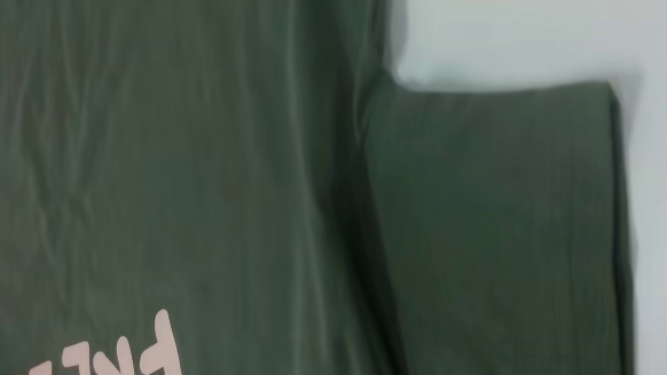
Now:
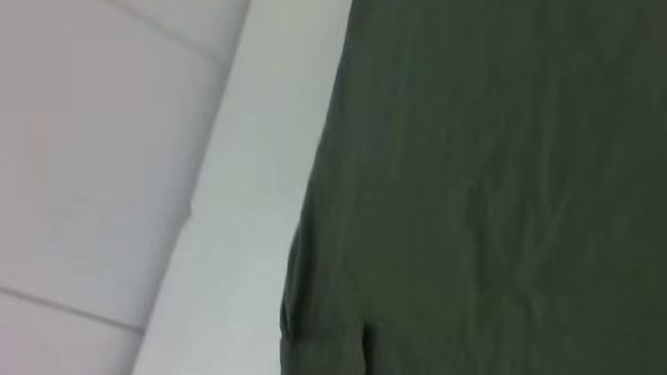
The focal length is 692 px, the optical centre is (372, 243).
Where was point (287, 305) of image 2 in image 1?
out of view
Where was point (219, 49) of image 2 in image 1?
out of view
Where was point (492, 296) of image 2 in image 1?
[56, 212]
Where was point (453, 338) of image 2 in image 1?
[37, 266]
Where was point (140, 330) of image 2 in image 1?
out of view
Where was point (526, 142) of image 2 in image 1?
[53, 58]
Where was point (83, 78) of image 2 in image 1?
out of view
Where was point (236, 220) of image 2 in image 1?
out of view
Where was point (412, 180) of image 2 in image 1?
out of view
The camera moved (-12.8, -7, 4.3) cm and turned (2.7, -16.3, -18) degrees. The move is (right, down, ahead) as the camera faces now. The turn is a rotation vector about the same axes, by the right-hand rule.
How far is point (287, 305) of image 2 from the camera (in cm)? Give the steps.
Same point in image 1: out of view, so can't triangulate
Depth by eye ≈ 58.5 cm
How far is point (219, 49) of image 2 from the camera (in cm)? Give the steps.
Same point in image 1: out of view, so can't triangulate
Depth by eye ≈ 98.4 cm
